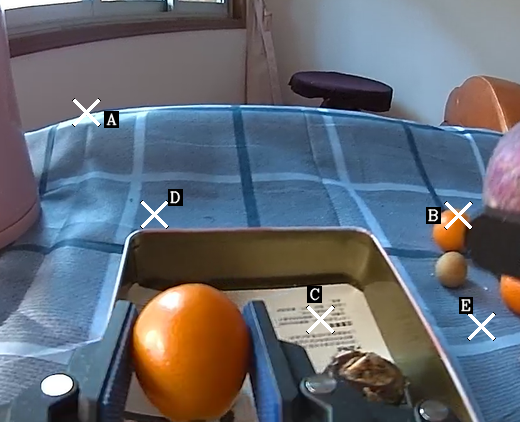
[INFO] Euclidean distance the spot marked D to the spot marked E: 27.2 cm
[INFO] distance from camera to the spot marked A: 122.7 cm
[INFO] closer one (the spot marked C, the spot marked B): the spot marked C
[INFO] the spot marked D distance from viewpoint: 31.4 cm
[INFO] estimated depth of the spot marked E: 22.6 cm
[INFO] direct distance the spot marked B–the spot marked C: 17.1 cm
